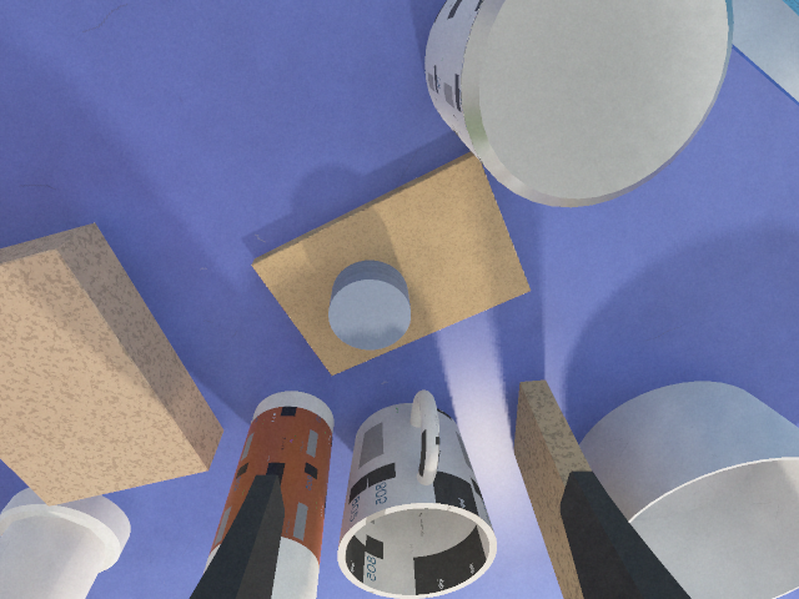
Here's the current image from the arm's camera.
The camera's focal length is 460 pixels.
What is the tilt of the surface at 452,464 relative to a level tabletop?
85 deg.
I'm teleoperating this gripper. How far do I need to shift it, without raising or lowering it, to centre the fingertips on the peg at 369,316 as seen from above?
1 in.
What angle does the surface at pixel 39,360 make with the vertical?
90 deg.
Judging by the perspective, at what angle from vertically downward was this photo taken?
30 deg.
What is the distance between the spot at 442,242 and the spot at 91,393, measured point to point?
8 in.
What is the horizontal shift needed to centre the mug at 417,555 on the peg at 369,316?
5 in.
